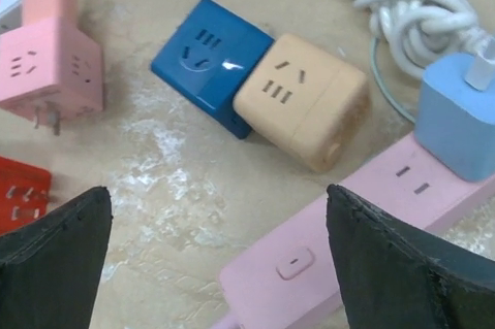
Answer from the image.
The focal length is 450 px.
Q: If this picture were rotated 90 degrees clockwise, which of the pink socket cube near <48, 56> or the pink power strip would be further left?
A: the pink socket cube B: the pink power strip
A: B
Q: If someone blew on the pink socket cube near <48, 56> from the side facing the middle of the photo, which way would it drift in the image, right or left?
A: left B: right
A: A
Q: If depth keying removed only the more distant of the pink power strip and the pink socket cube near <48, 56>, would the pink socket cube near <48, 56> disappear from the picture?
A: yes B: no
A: A
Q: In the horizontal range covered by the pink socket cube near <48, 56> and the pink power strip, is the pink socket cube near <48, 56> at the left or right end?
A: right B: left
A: B
